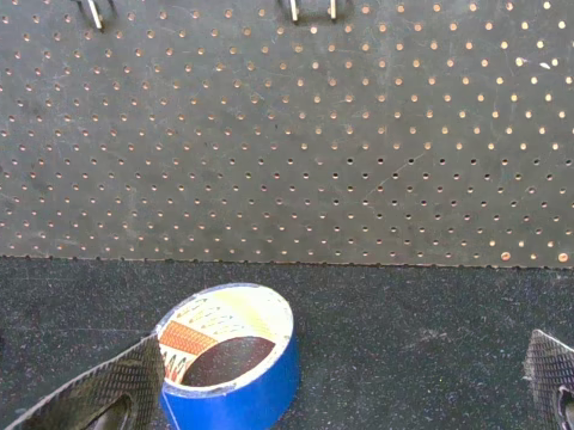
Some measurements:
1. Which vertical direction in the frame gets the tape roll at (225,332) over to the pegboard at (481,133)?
Up.
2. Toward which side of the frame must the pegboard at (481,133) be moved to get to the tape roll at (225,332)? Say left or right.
Left.
